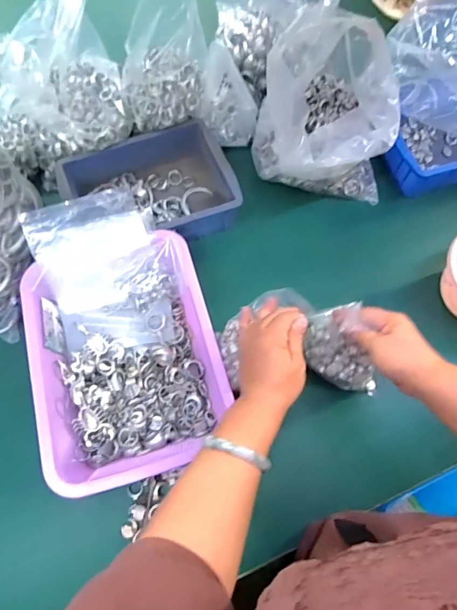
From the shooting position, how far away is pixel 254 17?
0.69m

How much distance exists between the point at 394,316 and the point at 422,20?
0.60 metres

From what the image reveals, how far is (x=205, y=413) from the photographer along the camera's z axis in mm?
521

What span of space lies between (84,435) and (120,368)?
0.305 ft

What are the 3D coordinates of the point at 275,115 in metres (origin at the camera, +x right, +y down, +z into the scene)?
(0.065, -0.262, 0.560)

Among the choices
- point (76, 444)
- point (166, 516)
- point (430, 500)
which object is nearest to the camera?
point (166, 516)

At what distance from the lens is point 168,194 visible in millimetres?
670

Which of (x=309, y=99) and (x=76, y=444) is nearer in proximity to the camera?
(x=76, y=444)

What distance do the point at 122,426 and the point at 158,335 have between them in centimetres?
12.4

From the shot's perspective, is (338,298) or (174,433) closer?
(174,433)

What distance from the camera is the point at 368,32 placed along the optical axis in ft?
1.74

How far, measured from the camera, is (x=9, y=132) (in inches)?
25.75

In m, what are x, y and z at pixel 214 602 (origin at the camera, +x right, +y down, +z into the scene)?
(-0.009, 0.184, 0.250)

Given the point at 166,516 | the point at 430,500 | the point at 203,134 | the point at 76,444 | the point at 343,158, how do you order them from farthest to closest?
the point at 430,500
the point at 203,134
the point at 343,158
the point at 76,444
the point at 166,516

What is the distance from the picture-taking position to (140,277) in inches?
21.59

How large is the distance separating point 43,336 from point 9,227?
15.0 cm

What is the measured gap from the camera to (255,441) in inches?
15.28

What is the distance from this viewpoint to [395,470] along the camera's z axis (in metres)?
0.56

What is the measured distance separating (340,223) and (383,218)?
2.99 inches

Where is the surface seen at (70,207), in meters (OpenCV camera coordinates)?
(-0.211, -0.130, 0.540)

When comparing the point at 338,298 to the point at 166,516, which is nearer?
the point at 166,516

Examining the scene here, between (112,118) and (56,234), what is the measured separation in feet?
0.68

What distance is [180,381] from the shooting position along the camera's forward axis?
20.90 inches
